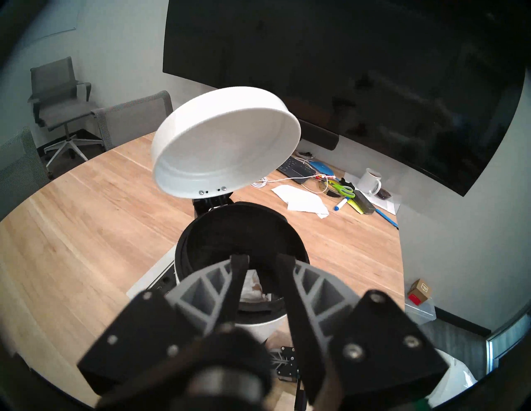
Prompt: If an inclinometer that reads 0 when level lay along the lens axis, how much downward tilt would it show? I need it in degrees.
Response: 39

